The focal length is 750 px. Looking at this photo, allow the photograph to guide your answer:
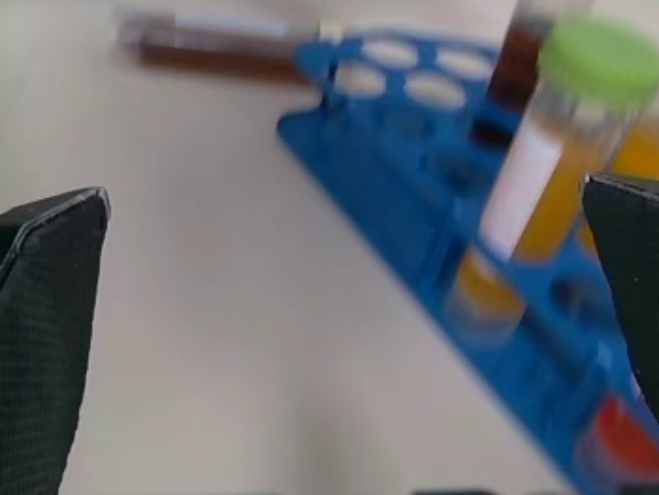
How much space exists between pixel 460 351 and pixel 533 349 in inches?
1.01

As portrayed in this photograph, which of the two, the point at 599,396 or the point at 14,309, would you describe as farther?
the point at 599,396

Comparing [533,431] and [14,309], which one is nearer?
[14,309]

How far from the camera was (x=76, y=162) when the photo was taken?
0.303m

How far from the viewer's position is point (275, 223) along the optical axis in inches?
11.87

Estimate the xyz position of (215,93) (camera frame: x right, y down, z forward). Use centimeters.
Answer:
(-5.6, -7.6, 36.0)

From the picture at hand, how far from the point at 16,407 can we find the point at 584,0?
276mm

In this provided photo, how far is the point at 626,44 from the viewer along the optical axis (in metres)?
0.222

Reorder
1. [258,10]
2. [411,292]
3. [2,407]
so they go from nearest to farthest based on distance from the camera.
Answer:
[2,407] → [411,292] → [258,10]

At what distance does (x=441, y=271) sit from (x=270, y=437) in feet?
0.289

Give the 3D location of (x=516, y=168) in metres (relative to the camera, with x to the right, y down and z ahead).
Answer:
(0.058, -0.025, 0.233)

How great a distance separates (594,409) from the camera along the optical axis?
23.0 cm

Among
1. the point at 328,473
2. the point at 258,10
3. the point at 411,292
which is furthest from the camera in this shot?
the point at 258,10

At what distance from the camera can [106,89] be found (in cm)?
34.4

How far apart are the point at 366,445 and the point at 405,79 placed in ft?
0.554

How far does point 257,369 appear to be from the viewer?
247mm

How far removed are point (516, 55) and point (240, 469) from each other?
0.643ft

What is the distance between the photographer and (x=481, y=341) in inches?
10.43

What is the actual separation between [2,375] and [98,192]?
0.037 m

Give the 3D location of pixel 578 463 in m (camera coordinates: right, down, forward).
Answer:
(0.076, 0.066, 0.238)

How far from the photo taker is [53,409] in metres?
0.079

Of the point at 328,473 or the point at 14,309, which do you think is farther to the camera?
the point at 328,473

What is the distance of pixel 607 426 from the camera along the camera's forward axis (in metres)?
0.228
